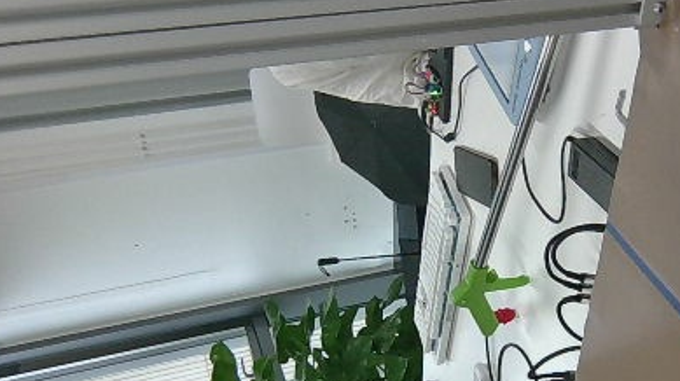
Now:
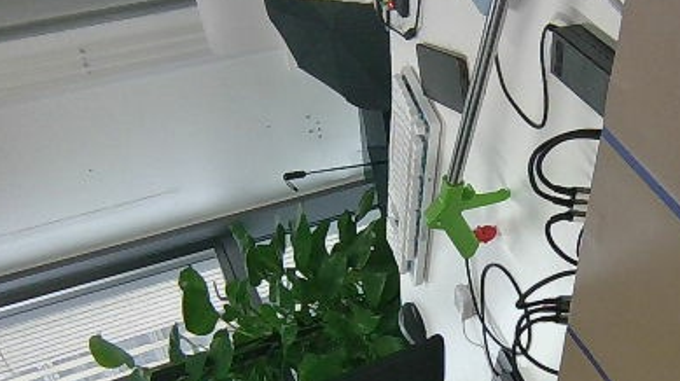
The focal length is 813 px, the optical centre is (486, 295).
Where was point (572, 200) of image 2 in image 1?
[581, 284]
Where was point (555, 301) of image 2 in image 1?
[562, 375]
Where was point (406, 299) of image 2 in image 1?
[427, 378]
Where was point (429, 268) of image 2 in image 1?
[451, 347]
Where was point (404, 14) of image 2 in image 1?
[445, 120]
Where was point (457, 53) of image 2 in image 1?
[489, 156]
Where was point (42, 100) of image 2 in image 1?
[101, 178]
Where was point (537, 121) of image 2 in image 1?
[555, 216]
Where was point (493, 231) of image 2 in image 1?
[512, 313]
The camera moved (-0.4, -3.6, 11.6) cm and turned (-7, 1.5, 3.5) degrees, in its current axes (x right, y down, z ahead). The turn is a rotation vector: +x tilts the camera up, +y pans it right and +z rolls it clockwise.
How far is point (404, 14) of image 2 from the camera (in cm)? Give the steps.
Same point in image 1: (445, 120)
Lens distortion: small
With the camera's turn undone = (445, 120) rotated by (7, -1.5, -3.5) degrees = (408, 16)
Parallax in x = 408 - 404 = 4 px, too small to triangulate
Estimated depth ≈ 116.5 cm
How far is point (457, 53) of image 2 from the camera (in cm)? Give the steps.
Same point in image 1: (489, 156)
Lens distortion: small
With the camera's turn undone = (489, 156) rotated by (7, -1.5, -3.5) degrees = (456, 52)
Parallax in x = 456 - 457 = -1 px, too small to triangulate
Estimated depth ≈ 104.8 cm
